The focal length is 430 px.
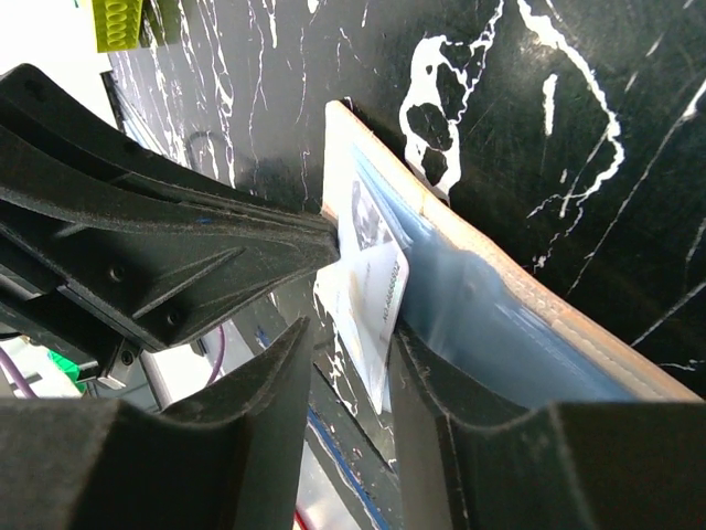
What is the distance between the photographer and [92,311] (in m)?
0.156

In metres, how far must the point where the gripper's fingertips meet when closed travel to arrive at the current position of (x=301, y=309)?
0.112

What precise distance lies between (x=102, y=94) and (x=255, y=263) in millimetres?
584

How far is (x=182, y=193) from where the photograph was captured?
152mm

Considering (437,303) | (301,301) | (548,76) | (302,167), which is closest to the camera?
(548,76)

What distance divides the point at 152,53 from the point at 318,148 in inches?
9.88

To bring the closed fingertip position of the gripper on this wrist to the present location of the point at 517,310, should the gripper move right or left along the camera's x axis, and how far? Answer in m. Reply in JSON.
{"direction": "right", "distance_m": 0.040}

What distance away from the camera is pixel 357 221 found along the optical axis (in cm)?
14.7

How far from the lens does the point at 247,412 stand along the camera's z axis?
69 mm

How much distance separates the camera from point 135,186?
14.8 cm

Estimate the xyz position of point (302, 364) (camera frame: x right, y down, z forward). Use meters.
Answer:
(-0.014, 0.026, 0.116)

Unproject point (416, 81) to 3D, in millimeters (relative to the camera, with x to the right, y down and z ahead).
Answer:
(16, -49, 112)

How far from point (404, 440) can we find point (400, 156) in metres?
0.078

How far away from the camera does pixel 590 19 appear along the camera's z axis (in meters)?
0.073

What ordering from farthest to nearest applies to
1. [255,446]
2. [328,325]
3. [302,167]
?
1. [328,325]
2. [302,167]
3. [255,446]

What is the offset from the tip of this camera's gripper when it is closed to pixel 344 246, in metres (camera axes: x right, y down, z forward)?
(-0.002, -0.028, 0.012)

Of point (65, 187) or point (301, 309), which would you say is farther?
point (301, 309)

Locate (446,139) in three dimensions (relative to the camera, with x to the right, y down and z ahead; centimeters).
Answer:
(2.4, -3.3, 11.1)

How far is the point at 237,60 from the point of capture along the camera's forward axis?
0.203 m

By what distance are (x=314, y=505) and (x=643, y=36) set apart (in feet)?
1.599

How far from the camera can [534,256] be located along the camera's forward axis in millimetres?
100

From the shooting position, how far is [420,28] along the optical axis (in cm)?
10.4

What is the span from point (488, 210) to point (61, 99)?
0.145 m

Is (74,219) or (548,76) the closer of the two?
(548,76)

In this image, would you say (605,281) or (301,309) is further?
(301,309)

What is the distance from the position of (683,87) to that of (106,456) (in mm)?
87

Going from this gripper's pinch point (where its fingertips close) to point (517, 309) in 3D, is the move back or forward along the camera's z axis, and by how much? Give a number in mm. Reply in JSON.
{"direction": "back", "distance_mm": 47}
